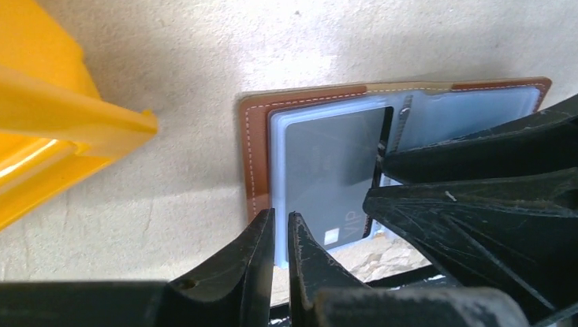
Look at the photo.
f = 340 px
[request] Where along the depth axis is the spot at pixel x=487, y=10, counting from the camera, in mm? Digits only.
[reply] 149
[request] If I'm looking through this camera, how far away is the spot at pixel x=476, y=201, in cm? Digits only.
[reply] 11.8
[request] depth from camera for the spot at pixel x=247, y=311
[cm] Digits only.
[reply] 6.6
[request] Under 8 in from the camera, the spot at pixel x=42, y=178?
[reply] yes
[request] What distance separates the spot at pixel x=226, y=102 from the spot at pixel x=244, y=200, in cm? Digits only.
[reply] 5.4
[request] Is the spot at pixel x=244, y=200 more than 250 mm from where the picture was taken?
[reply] no
